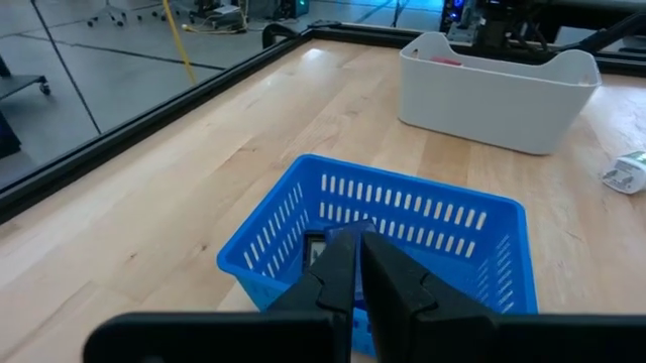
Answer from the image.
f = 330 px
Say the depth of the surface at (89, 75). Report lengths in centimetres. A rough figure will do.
Around 271 cm.

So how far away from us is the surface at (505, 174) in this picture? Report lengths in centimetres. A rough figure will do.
Around 34 cm.

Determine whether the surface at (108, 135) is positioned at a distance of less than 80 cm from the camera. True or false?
True.

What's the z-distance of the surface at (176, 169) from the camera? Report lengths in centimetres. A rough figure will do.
Around 34 cm.

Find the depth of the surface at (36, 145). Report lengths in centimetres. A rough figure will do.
Around 189 cm.

